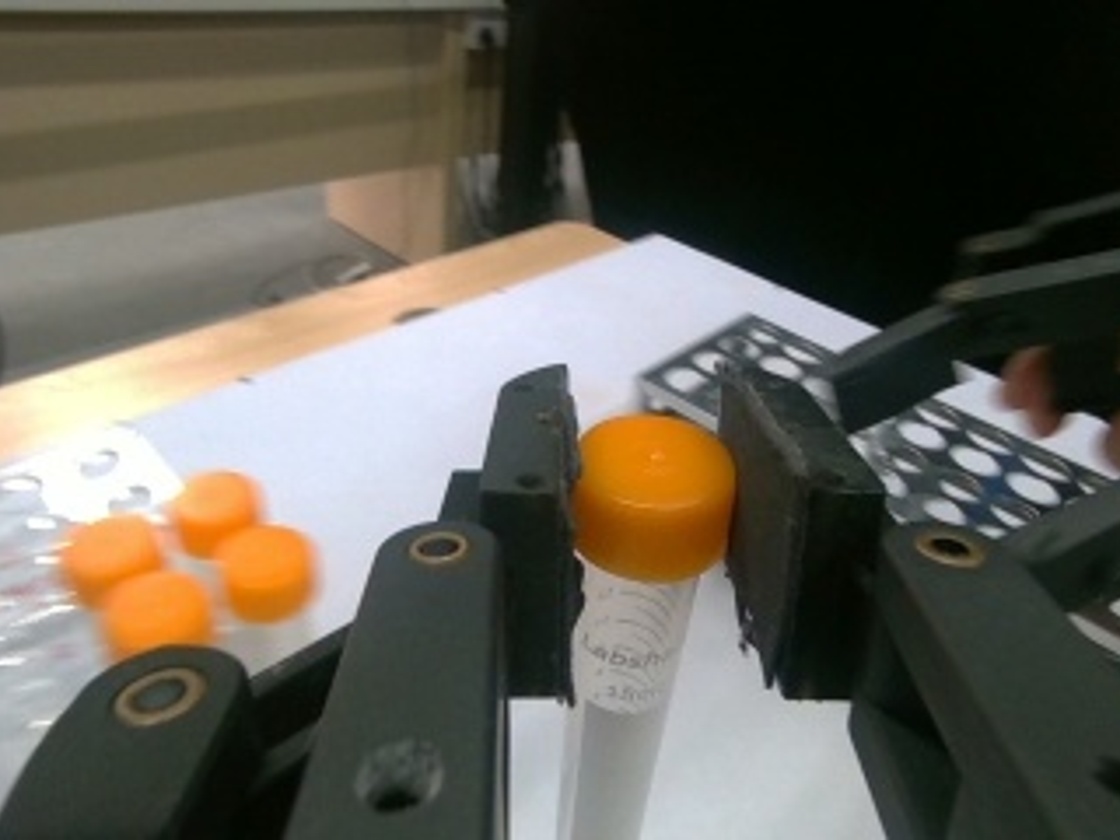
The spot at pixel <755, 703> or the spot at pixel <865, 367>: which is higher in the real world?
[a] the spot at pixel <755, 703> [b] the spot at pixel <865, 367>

b

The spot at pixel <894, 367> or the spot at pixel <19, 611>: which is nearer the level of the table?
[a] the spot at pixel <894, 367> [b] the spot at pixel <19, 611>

b

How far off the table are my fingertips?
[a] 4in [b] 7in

b

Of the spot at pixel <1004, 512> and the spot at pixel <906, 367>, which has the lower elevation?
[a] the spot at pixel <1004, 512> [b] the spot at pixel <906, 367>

a

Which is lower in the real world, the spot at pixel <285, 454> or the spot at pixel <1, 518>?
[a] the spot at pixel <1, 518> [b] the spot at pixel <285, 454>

b

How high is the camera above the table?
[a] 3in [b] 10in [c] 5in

b

